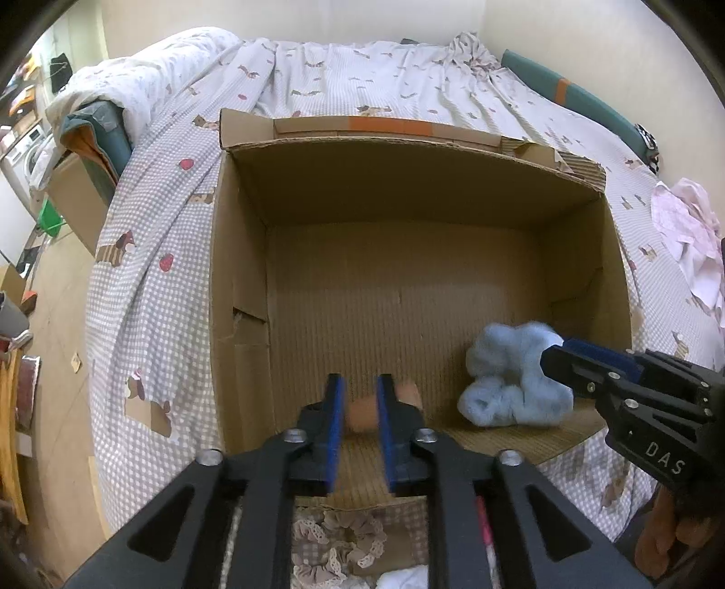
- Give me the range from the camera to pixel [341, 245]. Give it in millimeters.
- Approximately 223 mm
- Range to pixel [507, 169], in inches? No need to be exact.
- Approximately 6 in
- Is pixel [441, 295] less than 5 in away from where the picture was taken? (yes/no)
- No
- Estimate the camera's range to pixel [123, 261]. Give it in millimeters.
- Approximately 251 mm
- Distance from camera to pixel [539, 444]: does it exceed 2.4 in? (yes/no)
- Yes
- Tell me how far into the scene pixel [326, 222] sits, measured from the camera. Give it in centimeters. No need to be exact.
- Approximately 22 cm
